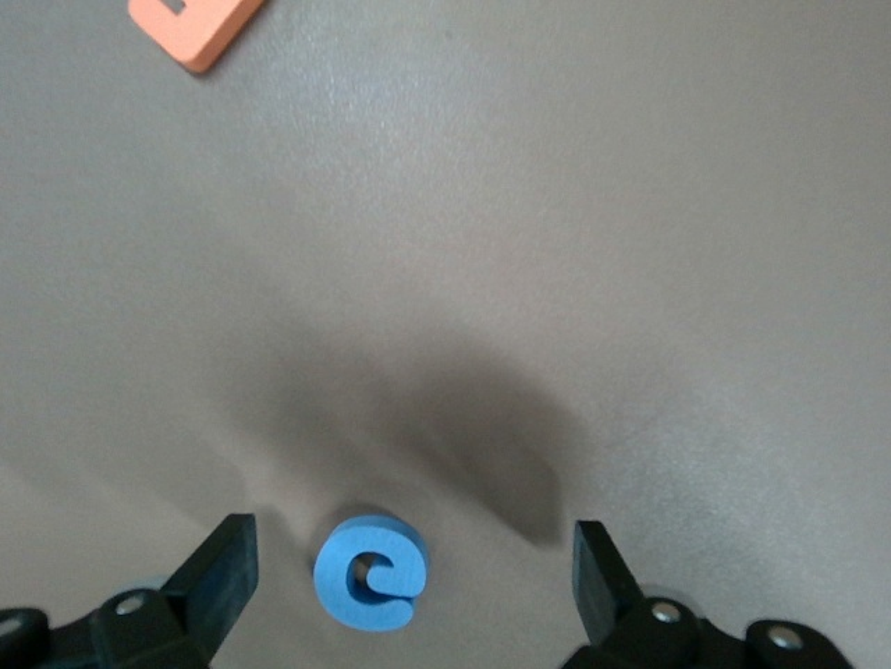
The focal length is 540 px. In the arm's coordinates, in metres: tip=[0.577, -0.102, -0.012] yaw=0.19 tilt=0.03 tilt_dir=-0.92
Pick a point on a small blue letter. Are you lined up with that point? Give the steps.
Small blue letter: pixel (372, 573)
Going straight down, the gripper lands at: (415, 544)
Error right in the image ≈ -0.013 m
Error up in the image ≈ -0.002 m
Image right, in the arm's axes = (cos(yaw), sin(yaw)) = (cos(0.19), sin(0.19)) = (0.982, 0.189)
Image up, in the arm's axes = (-sin(yaw), cos(yaw)) = (-0.189, 0.982)
Move = error right × image right + error up × image up = -0.013 × (0.982, 0.189) + (-0.002) × (-0.189, 0.982) = (-0.012, -0.004) m
Target = tip + move = (0.577, -0.102) + (-0.012, -0.004) = (0.565, -0.106) m
Distance to move = √((-0.012)² + (-0.004)²) = 0.013 m
Lined up (within 0.02 m)? 0.013 < 0.02, so yes
